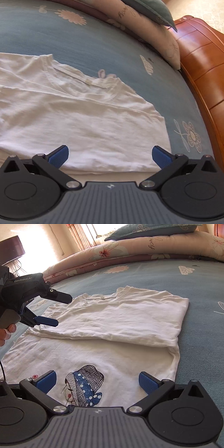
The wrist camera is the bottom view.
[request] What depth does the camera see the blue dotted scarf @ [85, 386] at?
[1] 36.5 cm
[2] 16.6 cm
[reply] 2
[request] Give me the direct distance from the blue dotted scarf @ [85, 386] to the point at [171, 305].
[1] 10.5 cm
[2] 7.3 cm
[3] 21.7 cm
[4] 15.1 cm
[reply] 3
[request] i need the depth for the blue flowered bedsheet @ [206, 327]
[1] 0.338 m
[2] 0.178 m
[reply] 2
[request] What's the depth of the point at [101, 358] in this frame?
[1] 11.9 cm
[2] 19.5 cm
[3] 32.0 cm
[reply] 2
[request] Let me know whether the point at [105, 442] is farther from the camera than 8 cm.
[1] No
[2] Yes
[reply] 1
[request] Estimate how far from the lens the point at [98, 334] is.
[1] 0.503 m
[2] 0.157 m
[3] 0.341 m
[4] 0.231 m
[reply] 4
